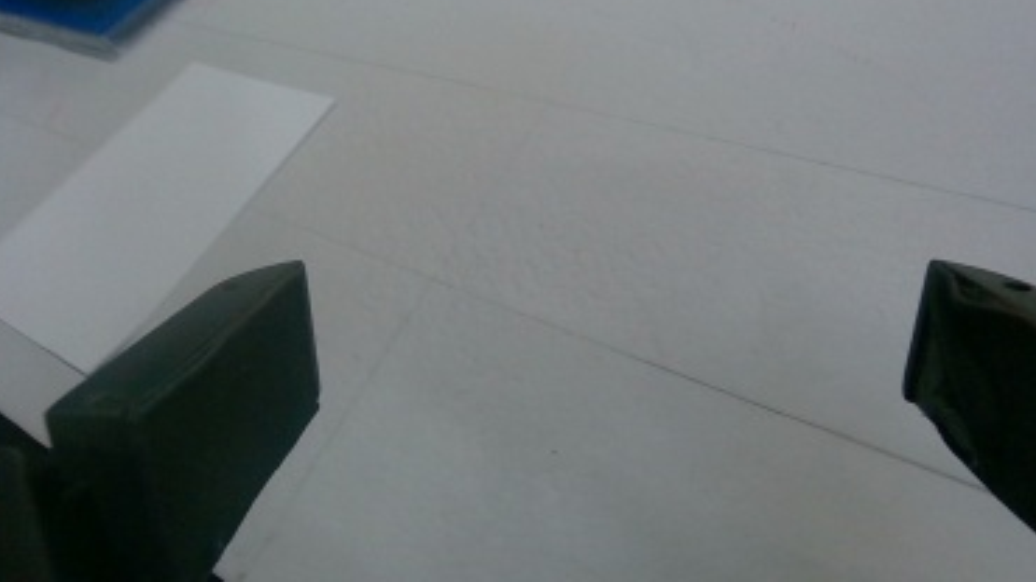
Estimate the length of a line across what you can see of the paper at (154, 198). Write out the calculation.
Real size ≈ 14.7 cm
Endpoints: (21, 332), (269, 84)
Size in the image = √((269 − 21)² + (332 − 84)²) = 351 px
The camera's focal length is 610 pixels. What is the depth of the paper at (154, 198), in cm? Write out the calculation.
Depth = focal length × real size ÷ size in the image = 610 × 14.7 ÷ 351 = 25.5 cm
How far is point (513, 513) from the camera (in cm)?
17.0
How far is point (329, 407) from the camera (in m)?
0.20
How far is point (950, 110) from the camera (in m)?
0.22
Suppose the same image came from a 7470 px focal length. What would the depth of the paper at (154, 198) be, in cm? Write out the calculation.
Depth = focal length × real size ÷ size in the image = 7470 × 14.7 ÷ 351 = 312.8 cm
